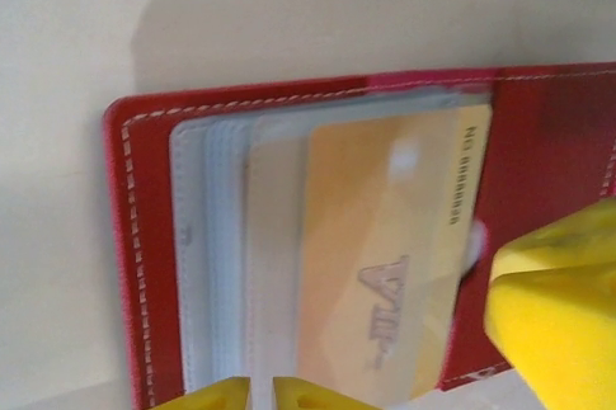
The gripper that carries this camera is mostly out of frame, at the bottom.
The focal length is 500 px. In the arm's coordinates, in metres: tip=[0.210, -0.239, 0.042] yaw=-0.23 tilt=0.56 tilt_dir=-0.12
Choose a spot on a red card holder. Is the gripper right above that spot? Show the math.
Red card holder: at (562, 116)
Where the gripper would land: (223, 359)
Error right in the image ≈ 0.112 m
Error up in the image ≈ 0.039 m
Image right, in the arm's axes = (cos(yaw), sin(yaw)) = (cos(-0.23), sin(-0.23)) = (0.974, -0.228)
Image up, in the arm's axes = (-sin(yaw), cos(yaw)) = (0.228, 0.974)
Move = error right × image right + error up × image up = 0.112 × (0.974, -0.228) + 0.039 × (0.228, 0.974) = (0.118, 0.012) m
Goal = tip + move = (0.210, -0.239) + (0.118, 0.012) = (0.328, -0.227) m
Length of the move = √(0.118² + 0.012²) = 0.119 m
Lined up (within 0.02 m)? 0.119 ≥ 0.02, so no
